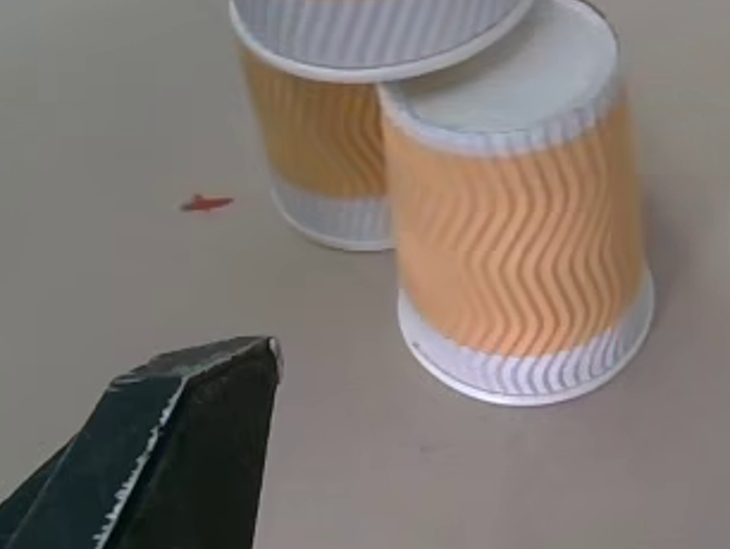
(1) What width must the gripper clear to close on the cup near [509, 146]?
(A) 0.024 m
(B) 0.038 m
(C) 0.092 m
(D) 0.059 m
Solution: (D) 0.059 m
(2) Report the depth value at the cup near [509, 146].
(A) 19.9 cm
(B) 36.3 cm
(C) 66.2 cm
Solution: (A) 19.9 cm
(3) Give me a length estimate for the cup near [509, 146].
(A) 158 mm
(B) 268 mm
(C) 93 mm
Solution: (C) 93 mm
